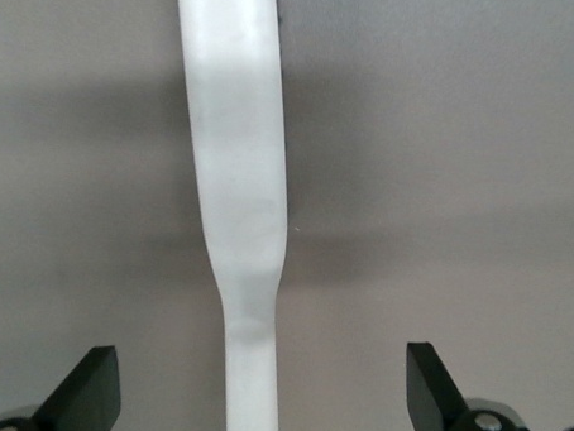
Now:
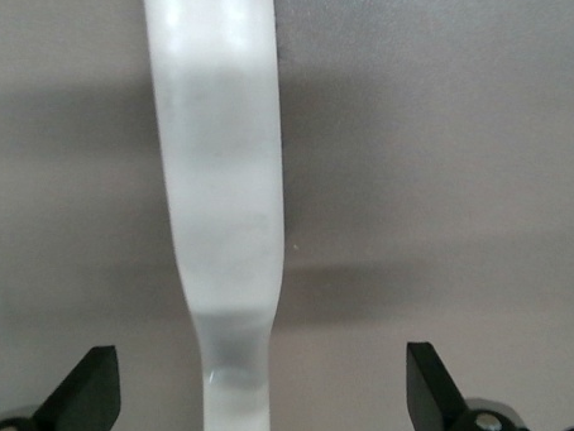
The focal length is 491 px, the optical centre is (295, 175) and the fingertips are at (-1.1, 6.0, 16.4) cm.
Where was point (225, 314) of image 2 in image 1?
[241, 278]
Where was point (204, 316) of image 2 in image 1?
[226, 276]
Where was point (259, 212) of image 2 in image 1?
[268, 196]
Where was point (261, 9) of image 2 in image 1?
[269, 46]
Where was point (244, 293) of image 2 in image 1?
[257, 259]
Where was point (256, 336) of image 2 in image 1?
[265, 300]
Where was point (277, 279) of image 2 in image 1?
[282, 252]
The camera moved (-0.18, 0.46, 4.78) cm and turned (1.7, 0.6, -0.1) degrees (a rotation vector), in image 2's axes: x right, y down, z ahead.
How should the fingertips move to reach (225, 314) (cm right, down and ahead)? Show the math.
In image 1: (241, 278)
Lens distortion: small
Corrected for the turn = (241, 278) rotated by (-1.7, -0.6, 0.1) degrees = (235, 293)
Shift in y = 293 - 314 = -21 px
Pixels from centre = 293 - 175 = 118 px
Depth = (focal length × move down - pixels from centre × move ahead) / shift = (491 × 0.46 - 118 × 4.78) / (-21) = (225.86 - 564.04) / (-21) = -338.18 / (-21) = 16.1 cm
Right of the camera = (x - centre x) × depth / focal length = (225 - 295) × 16.1 / 491 = -2.3 cm
Down from the camera = (y - centre y) × depth / focal length = (314 - 175) × 16.1 / 491 = 4.6 cm
From the fingertips = (right, down, depth) - fingertips = (-2.3, 4.6, 16.1) - (-1.1, 6.0, 16.4) = (-1.2, -1.4, -0.3) cm
Would the fingertips close on that exact spot? maybe
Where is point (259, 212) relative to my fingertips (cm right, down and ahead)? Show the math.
In image 1: (268, 196)
Lens distortion: small
Corrected for the turn = (268, 196) rotated by (-1.7, -0.6, 0.1) degrees = (263, 211)
Shift in x = 263 - 259 = 4 px, too small to triangulate
Depth ≈ 15.9 cm
Right of the camera = (x - centre x) × depth / focal length = (259 - 295) × 15.9 / 491 = -1.2 cm
Down from the camera = (y - centre y) × depth / focal length = (212 - 175) × 15.9 / 491 = 1.2 cm
From the fingertips = (right, down, depth) - fingertips = (-1.2, 1.2, 15.9) - (-1.1, 6.0, 16.4) = (-0.1, -4.8, -0.5) cm
Would the fingertips close on that exact spot? no
